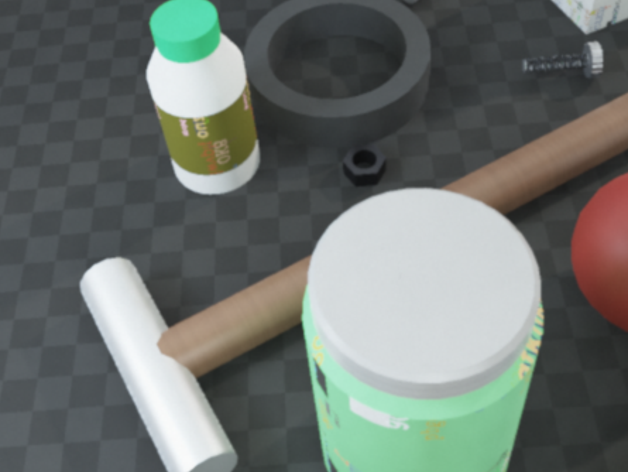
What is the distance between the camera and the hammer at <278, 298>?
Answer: The hammer at <278, 298> has a depth from the camera of 39.4 cm.
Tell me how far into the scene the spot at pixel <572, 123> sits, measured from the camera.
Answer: The spot at pixel <572, 123> is at a depth of 44.2 cm.
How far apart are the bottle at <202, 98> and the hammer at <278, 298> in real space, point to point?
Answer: The segment joining the bottle at <202, 98> and the hammer at <278, 298> has a length of 9.8 cm.
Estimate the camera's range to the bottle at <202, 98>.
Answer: The estimated depth of the bottle at <202, 98> from the camera is 40.7 cm.
